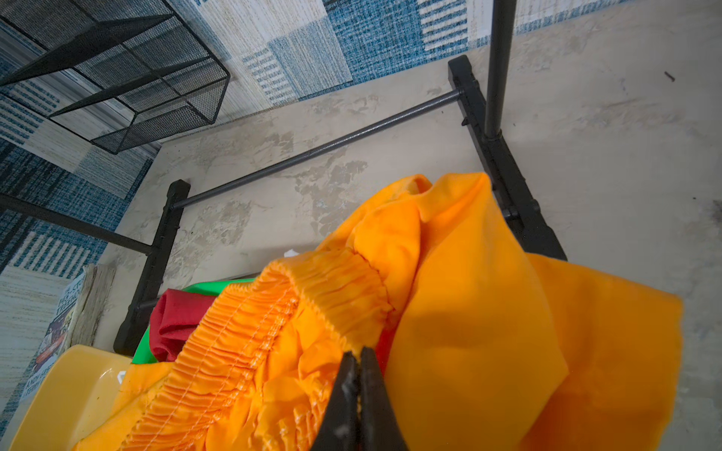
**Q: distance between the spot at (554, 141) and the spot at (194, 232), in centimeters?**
roughly 57.3 cm

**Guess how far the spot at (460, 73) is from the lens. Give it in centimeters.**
It's roughly 35.4 cm from the lens.

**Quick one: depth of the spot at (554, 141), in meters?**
Roughly 0.289 m.

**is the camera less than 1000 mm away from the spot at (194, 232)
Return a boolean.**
True

